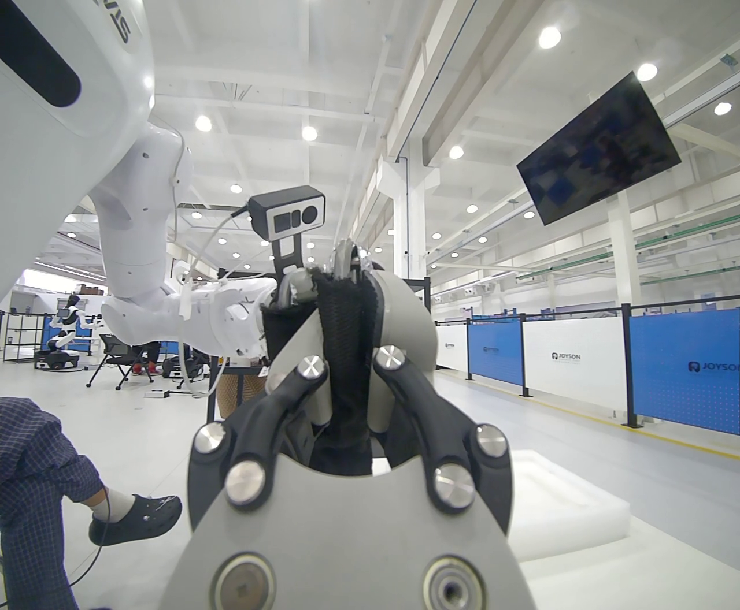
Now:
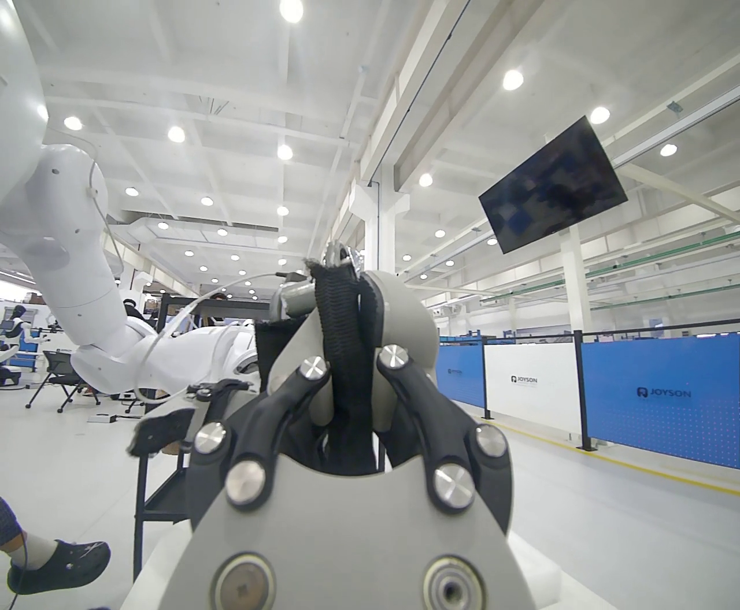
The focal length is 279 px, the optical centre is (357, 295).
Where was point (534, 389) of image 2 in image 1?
[576, 366]
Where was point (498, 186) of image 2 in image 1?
[537, 154]
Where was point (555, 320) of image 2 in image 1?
[598, 297]
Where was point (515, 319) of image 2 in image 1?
[554, 297]
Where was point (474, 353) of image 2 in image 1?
[511, 331]
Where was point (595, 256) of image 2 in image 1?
[644, 227]
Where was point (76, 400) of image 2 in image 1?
[132, 379]
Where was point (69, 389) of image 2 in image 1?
[125, 369]
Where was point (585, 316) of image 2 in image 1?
[635, 290]
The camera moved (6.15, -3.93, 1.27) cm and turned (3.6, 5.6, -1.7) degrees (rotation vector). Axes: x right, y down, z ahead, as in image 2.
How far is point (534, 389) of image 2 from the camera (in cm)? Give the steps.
Same point in image 1: (576, 366)
Lens distortion: too large to triangulate
Depth by eye ≈ 304.0 cm
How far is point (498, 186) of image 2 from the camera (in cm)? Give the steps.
Same point in image 1: (537, 154)
Lens distortion: too large to triangulate
Depth by eye ≈ 333.3 cm
